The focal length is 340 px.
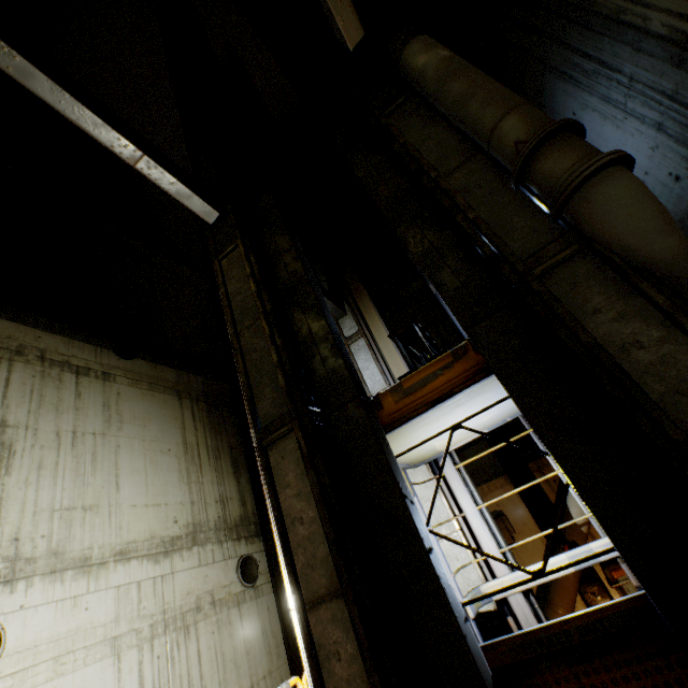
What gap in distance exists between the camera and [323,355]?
4.07 m

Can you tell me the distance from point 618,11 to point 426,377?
4624 mm

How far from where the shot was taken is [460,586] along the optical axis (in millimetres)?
5789

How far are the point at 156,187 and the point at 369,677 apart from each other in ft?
68.6

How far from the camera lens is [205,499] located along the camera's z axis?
32.2 ft

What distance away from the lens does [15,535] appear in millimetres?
6160

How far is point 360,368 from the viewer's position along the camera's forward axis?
812cm

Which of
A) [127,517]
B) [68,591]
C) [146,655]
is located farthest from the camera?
[127,517]

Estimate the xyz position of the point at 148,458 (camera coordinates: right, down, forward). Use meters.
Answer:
(-5.15, 3.02, 9.08)

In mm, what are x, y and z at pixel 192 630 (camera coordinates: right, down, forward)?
(-3367, 6386, 7668)

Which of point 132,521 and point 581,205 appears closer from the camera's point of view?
point 581,205

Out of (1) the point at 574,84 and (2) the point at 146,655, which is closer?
(1) the point at 574,84

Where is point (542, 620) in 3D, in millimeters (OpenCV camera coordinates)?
(2867, 4001, 4973)

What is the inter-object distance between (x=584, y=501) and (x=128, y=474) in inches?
370

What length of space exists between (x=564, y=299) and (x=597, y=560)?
4.29 m

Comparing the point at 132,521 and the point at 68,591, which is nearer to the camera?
the point at 68,591

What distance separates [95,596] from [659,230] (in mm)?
9910

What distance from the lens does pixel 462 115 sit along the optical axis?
353 centimetres

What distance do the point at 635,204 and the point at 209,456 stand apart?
11375 mm

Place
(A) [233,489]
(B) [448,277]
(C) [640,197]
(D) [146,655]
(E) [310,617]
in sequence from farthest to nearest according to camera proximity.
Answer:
(A) [233,489] → (D) [146,655] → (B) [448,277] → (E) [310,617] → (C) [640,197]

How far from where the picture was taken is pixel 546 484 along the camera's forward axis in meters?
7.76

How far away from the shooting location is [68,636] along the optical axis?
5996 millimetres

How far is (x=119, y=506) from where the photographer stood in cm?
784
